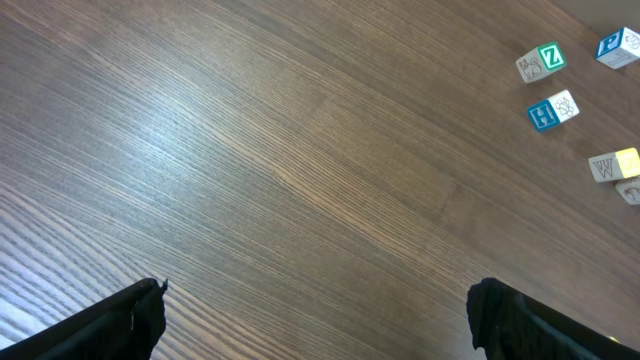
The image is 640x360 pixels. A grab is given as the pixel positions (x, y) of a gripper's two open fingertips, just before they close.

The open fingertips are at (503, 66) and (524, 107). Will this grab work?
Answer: No

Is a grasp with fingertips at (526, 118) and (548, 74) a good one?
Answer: No

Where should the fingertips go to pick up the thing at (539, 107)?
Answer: [[538, 93], [556, 132]]

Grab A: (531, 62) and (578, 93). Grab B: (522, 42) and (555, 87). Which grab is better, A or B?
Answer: B

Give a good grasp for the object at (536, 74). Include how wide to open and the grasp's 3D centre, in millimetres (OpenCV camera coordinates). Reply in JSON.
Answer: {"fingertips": [[521, 47], [547, 86]], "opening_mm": 54, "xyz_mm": [251, -134, 378]}

